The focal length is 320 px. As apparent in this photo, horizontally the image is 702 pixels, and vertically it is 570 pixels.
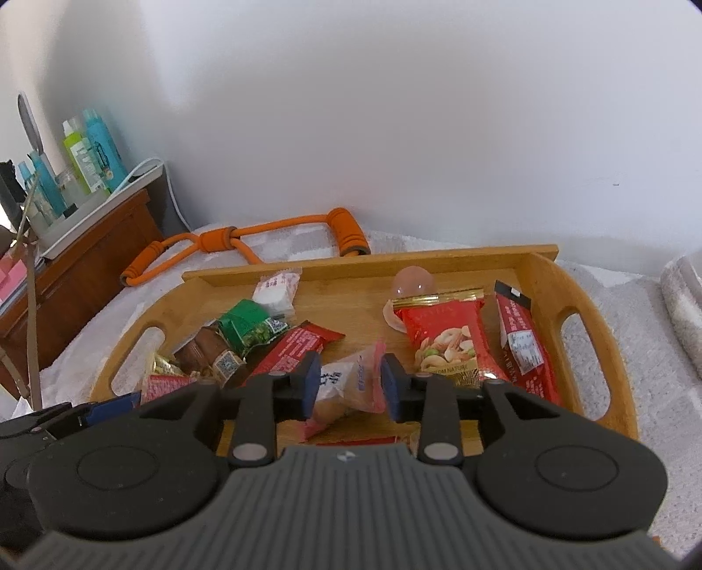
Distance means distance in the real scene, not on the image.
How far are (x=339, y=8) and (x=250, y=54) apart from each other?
0.136 meters

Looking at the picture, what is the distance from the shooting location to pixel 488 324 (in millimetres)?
216

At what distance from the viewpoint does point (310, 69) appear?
0.304 m

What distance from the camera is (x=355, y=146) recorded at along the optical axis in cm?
34.6

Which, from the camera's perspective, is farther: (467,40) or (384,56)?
(384,56)

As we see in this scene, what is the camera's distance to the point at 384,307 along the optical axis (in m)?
0.253

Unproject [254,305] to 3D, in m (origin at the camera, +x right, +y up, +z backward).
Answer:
(-0.074, -0.020, -0.255)

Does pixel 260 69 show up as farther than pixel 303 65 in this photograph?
Yes

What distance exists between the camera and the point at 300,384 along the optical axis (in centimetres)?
9.8

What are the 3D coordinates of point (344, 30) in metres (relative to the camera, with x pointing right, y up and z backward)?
(-0.003, 0.248, -0.256)

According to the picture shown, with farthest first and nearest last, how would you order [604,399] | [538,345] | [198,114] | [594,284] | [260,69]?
1. [198,114]
2. [260,69]
3. [594,284]
4. [538,345]
5. [604,399]

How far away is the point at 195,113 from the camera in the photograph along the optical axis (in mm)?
426

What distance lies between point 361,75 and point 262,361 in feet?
0.920

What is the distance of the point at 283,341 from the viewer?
223 millimetres

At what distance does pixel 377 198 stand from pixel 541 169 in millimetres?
191

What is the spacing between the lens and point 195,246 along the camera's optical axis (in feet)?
1.424

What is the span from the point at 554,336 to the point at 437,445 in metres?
0.170

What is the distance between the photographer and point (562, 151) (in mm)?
232

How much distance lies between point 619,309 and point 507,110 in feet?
0.647

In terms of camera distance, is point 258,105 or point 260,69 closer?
point 260,69

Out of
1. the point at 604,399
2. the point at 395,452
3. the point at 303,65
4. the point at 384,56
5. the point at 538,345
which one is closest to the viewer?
the point at 395,452

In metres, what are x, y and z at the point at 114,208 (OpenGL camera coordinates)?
(-0.416, 0.128, -0.467)

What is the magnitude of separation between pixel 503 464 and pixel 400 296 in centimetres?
17.7
